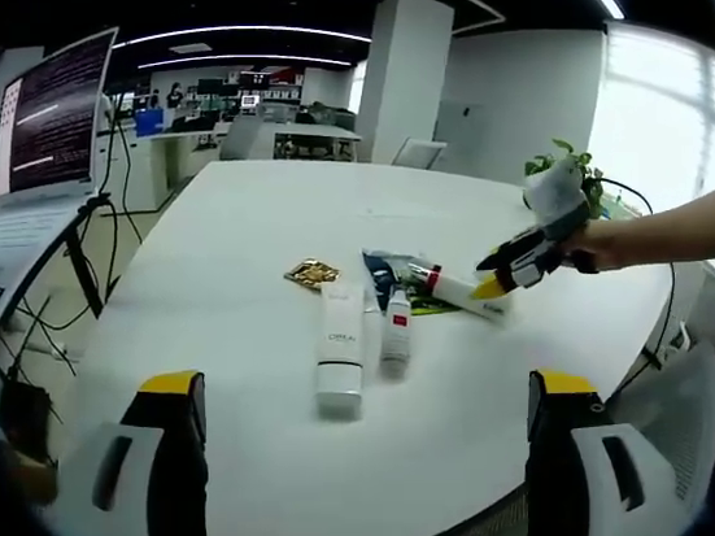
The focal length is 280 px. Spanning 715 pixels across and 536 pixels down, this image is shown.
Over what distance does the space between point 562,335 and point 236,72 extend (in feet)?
23.362

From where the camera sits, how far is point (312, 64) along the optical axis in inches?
202.98

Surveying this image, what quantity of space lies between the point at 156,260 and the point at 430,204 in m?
0.700

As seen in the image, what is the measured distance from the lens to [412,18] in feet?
6.499

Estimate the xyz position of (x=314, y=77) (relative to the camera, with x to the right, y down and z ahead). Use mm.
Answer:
(-1083, -4544, 5376)

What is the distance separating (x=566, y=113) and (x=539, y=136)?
430mm

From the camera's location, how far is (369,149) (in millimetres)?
2876

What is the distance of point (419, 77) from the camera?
243.8 centimetres

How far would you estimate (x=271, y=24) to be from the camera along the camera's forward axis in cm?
313.3

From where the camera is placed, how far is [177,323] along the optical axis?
273 millimetres

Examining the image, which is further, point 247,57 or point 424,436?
point 247,57

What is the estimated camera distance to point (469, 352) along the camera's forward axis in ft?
0.995

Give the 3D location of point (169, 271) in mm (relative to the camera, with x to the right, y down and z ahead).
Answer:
(-287, 11, 348)

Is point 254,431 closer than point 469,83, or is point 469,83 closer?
point 254,431

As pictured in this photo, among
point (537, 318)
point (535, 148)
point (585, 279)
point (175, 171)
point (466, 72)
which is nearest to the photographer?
point (537, 318)

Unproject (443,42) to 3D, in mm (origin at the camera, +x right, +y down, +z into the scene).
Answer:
(954, -2550, 2215)

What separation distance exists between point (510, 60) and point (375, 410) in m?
3.664

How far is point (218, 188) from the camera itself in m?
0.671

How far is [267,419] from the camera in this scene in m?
0.206

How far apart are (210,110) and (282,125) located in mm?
3225

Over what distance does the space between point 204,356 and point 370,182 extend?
76.4 centimetres

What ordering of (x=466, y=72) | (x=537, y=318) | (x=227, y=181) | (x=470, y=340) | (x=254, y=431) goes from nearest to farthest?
(x=254, y=431) < (x=470, y=340) < (x=537, y=318) < (x=227, y=181) < (x=466, y=72)
